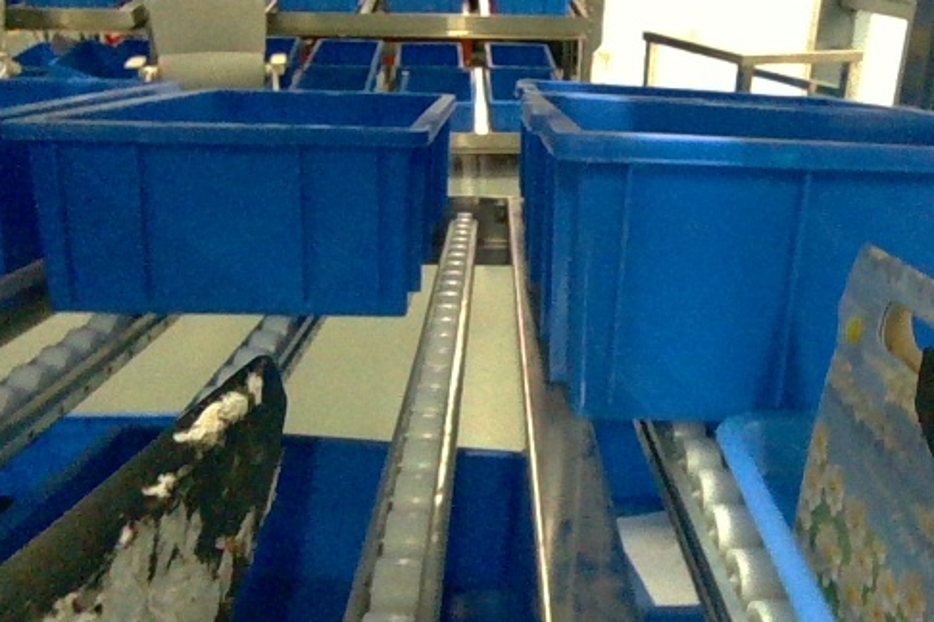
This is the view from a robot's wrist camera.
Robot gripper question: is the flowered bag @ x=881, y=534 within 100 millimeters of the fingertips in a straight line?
No.
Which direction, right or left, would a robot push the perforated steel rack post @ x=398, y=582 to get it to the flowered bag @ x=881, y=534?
Right.
